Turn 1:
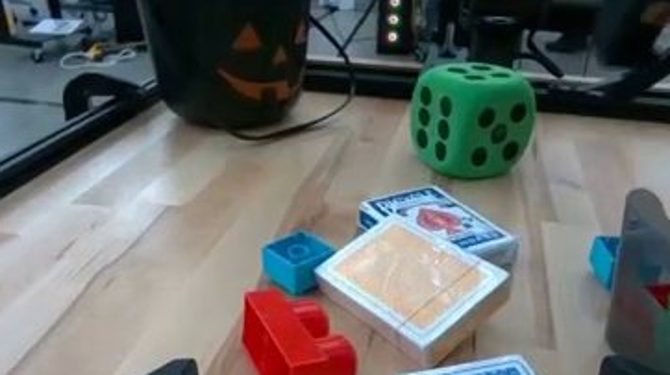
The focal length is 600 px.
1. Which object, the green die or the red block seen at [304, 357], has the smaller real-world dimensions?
the red block
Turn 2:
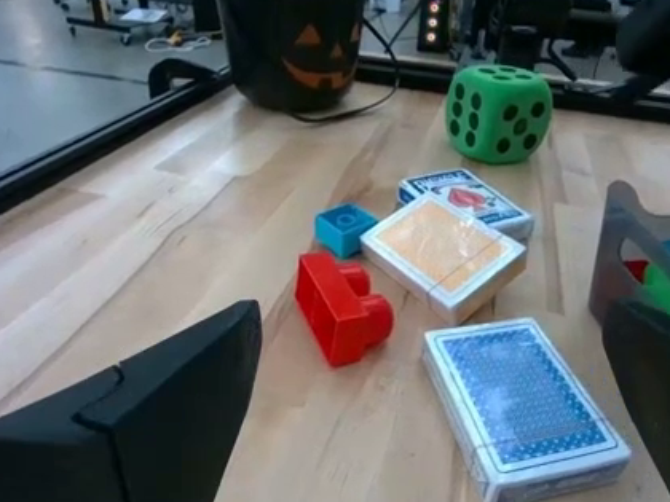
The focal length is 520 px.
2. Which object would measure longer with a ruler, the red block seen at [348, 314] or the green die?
the green die
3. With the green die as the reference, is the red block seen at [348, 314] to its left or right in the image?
left
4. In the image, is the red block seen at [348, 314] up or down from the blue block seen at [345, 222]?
down
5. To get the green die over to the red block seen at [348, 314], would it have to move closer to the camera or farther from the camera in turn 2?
closer
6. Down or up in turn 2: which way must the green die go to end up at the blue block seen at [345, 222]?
down
